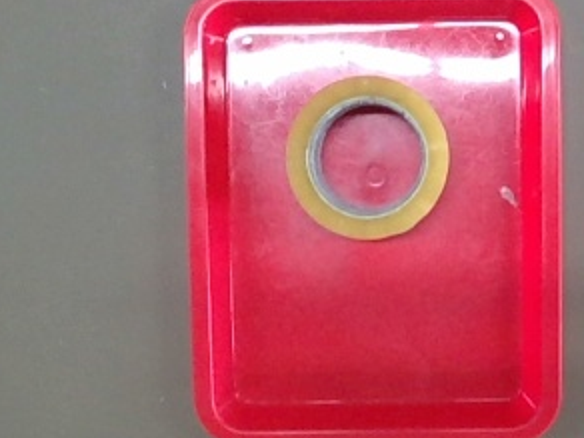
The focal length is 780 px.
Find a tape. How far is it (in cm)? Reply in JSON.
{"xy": [347, 95], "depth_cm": 55.5}
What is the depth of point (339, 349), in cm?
58.7
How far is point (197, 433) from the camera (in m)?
0.590
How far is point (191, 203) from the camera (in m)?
0.551
